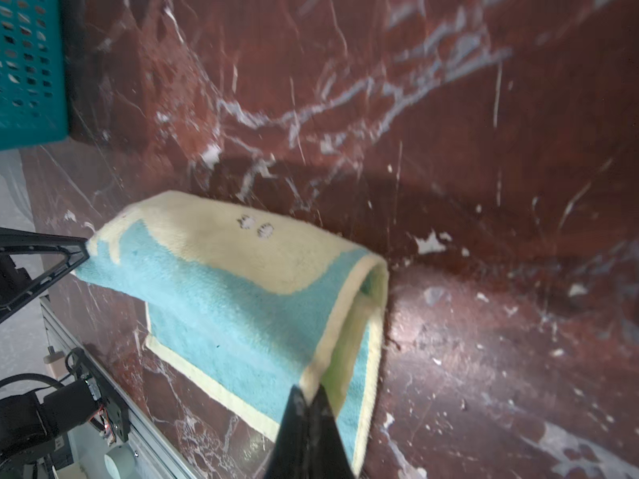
Query: Let me know the depth of the surface at (x=512, y=206). Report lengths in cm. Answer in JSON.
Result: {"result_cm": 10.9}
Query: How far away from the viewer does the surface at (x=41, y=355) sit? Report lengths in cm. Answer in JSON.
Result: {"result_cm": 61.1}
Query: depth check: the surface at (x=505, y=36) vs the surface at (x=381, y=143), which is farther
Answer in JSON.
Result: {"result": "surface at (x=381, y=143)"}
Query: distance from the surface at (x=512, y=206) to the surface at (x=41, y=355)? Report lengths in cm. Answer in JSON.
Result: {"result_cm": 93.8}
